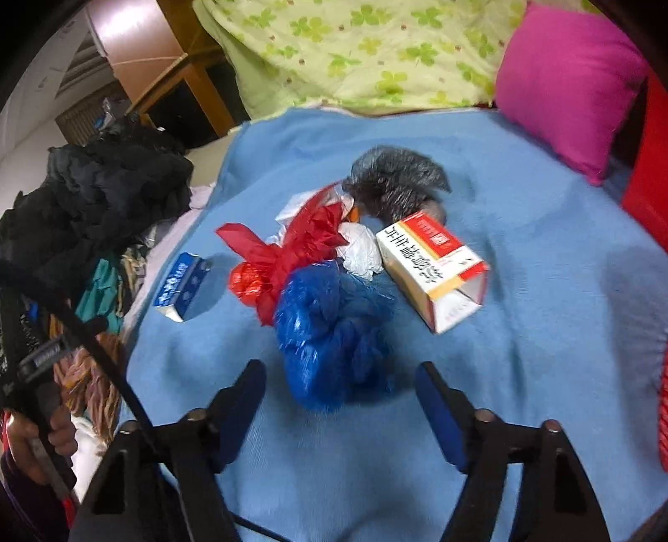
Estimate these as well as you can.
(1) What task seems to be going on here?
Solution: The gripper seems to be about to pick up or sort the items lying on the bed.
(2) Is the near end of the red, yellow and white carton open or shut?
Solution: Open
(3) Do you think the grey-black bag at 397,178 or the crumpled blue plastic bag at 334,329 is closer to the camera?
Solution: crumpled blue plastic bag
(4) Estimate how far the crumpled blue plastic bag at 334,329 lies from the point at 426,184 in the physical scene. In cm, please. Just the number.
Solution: 18.6
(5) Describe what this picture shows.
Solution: A two-fingered gripper is held over a blue bedspread with crumpled plastic bags in several colours and two small cartons on it, with a pink cushion, a green-flowered cloth and a dark pile of fabric around them.
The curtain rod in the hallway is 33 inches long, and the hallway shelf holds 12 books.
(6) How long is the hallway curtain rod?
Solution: 33 inches
